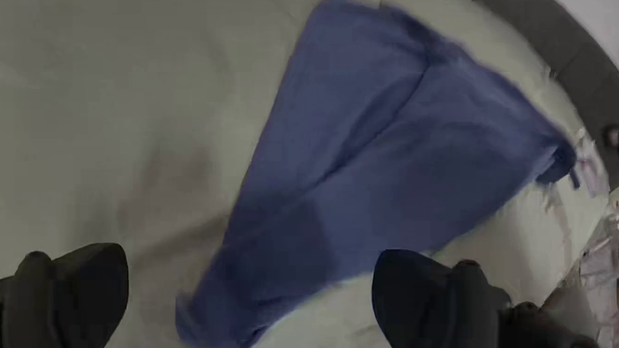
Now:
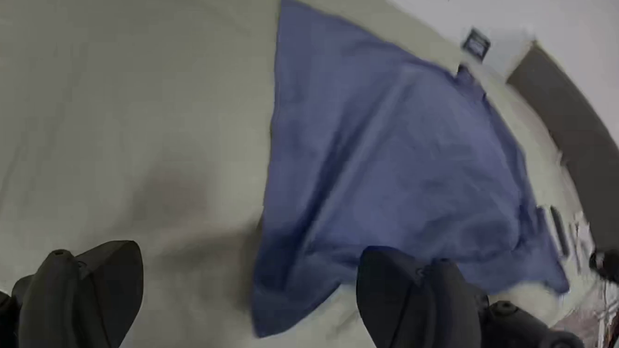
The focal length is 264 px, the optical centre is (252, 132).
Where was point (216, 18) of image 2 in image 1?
[83, 47]
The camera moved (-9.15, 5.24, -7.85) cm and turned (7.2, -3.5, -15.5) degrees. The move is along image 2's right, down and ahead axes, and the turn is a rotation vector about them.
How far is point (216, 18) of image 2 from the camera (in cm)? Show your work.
In image 1: (83, 47)
Lens distortion: too large to triangulate
Depth ≈ 33.8 cm
